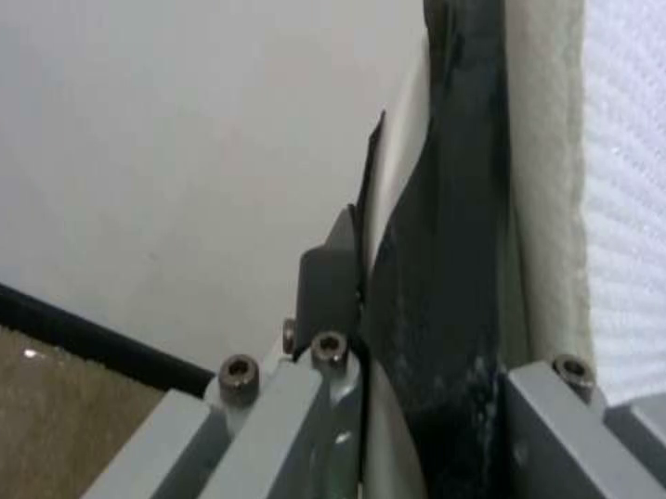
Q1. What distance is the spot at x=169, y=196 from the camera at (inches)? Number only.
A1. 20

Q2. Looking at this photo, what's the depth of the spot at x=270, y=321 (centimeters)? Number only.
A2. 60

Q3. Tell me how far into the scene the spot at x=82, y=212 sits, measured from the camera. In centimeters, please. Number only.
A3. 52

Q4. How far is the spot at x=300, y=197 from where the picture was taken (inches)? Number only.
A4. 20

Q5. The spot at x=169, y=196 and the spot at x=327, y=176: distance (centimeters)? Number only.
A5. 18

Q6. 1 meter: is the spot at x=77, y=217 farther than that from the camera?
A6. No

